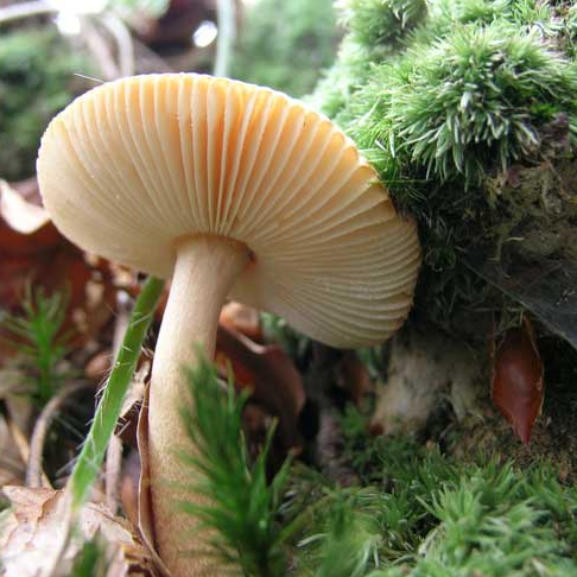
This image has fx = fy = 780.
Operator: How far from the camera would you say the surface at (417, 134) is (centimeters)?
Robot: 12.0 cm.
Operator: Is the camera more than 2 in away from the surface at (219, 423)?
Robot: Yep.
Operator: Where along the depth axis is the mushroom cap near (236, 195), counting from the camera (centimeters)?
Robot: 12.7 cm.
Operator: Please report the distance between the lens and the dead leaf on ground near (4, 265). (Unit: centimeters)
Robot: 17.4 cm.
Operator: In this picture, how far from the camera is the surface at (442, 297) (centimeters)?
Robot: 13.4 cm.
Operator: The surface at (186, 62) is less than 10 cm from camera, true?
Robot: Nope.
